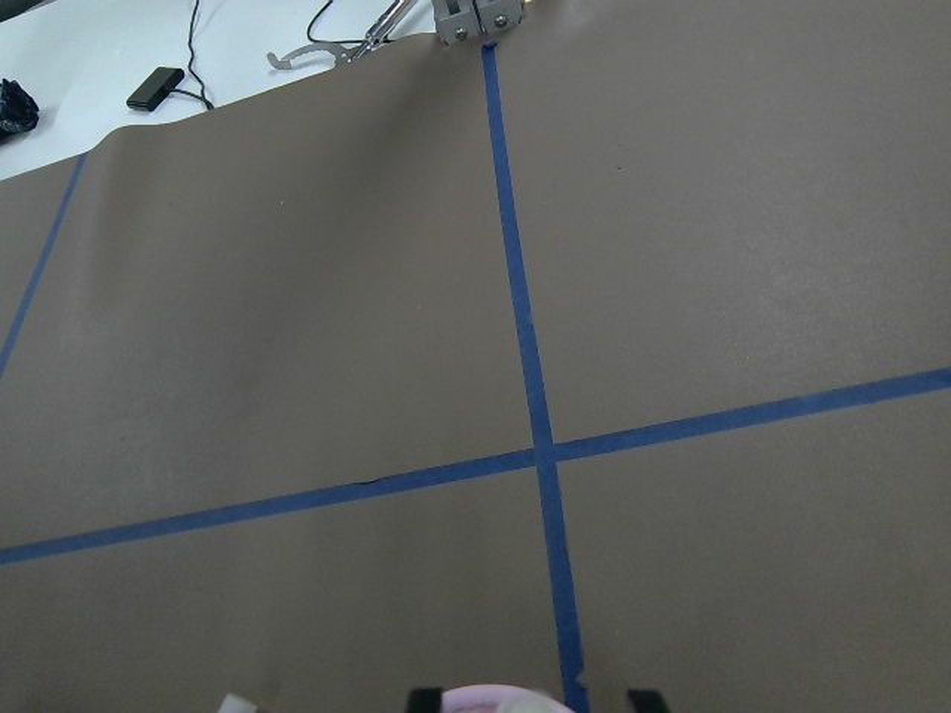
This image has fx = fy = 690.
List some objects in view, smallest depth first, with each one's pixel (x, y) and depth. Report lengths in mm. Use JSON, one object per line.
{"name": "small black box", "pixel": [161, 82], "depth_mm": 883}
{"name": "black plastic bag", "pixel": [18, 112], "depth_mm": 932}

